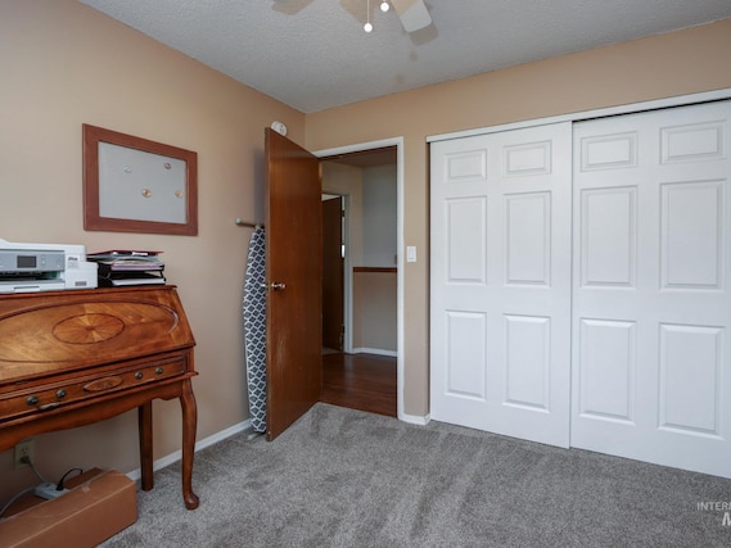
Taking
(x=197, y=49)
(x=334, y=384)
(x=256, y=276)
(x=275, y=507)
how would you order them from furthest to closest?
(x=334, y=384)
(x=256, y=276)
(x=197, y=49)
(x=275, y=507)

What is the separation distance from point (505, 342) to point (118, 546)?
2.22 metres

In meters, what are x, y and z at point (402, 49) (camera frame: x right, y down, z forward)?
(0.21, -1.28, 2.26)

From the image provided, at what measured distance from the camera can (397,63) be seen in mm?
2421

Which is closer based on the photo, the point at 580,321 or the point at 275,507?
the point at 275,507

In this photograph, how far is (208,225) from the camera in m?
2.51

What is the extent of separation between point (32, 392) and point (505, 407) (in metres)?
2.40

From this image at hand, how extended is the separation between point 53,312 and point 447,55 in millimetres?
2323

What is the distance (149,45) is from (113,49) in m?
0.22

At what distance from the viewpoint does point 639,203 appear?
217cm

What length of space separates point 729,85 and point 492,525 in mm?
2423

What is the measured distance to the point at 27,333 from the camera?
1393mm

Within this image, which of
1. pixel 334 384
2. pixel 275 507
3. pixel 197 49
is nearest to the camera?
pixel 275 507

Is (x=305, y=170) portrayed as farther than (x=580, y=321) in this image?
Yes

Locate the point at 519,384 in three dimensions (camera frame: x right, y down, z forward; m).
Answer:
(0.99, 0.71, 2.52)

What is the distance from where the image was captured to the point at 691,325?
2075 millimetres

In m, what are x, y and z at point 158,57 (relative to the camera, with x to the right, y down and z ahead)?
(-1.15, -1.20, 2.24)

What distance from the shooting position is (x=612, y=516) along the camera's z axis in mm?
1741

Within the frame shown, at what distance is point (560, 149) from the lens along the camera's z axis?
2.35m

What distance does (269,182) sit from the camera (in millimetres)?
2523

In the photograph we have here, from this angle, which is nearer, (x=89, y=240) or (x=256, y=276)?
(x=89, y=240)

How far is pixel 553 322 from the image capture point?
7.88ft

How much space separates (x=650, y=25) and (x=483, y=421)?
246cm
